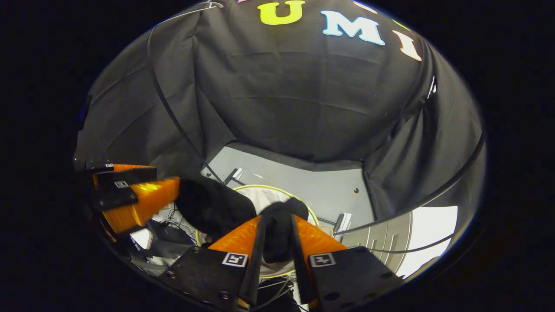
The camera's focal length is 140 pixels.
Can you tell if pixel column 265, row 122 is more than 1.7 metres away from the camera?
No.

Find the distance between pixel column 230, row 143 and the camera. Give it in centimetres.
Estimated at 125.8 centimetres.

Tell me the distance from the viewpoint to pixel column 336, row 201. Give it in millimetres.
Its depth is about 923 millimetres.

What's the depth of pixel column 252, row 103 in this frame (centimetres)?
Pixel column 252, row 103 sits about 86.9 centimetres away.

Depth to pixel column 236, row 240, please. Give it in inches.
Pixel column 236, row 240 sits about 3.7 inches away.

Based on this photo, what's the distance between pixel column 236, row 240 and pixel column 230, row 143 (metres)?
About 1.264 metres apart.

